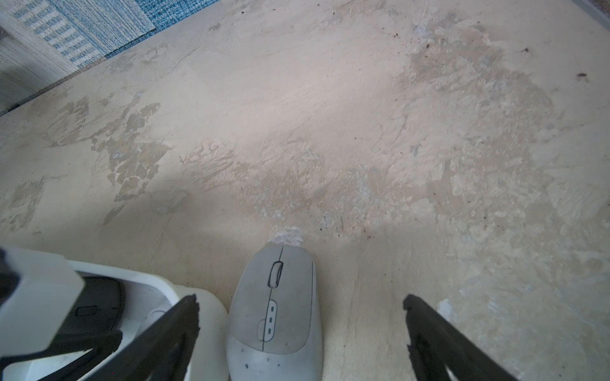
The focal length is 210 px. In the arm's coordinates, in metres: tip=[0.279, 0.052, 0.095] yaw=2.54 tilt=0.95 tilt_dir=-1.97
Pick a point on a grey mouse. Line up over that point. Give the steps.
Grey mouse: at (274, 337)
Spot straight below the gripper: (331, 306)
Error right in the image ≈ -0.032 m
Error up in the image ≈ -0.016 m
Image right, in the arm's axes = (cos(yaw), sin(yaw)) = (cos(2.54), sin(2.54)) = (-0.824, 0.566)
Image up, in the arm's axes = (-sin(yaw), cos(yaw)) = (-0.566, -0.824)
Move = error right × image right + error up × image up = -0.032 × (-0.824, 0.566) + (-0.016) × (-0.566, -0.824) = (0.035, -0.005) m
Goal = tip + move = (0.279, 0.052) + (0.035, -0.005) = (0.314, 0.047) m
Distance to move = √(0.035² + (-0.005)²) = 0.035 m
Lined up to begin with (within 0.02 m)? 0.035 ≥ 0.02, so no
